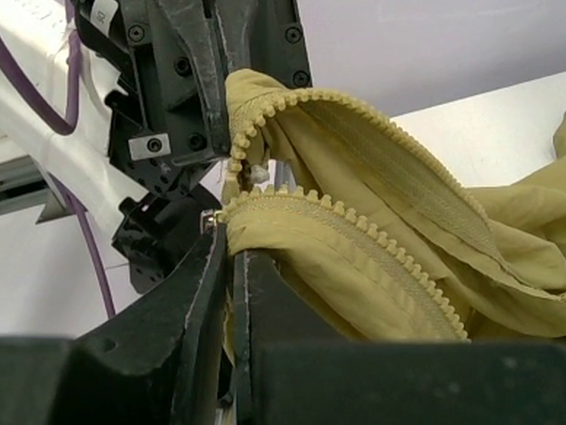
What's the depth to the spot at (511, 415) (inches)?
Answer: 1.3in or so.
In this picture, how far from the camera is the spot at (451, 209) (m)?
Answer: 0.190m or so.
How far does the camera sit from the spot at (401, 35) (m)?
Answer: It's roughly 0.698m from the lens.
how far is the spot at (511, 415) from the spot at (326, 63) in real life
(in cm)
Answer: Somewhere around 72.2cm.
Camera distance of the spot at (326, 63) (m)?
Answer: Around 0.725m.
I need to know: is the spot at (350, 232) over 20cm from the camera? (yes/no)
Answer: no
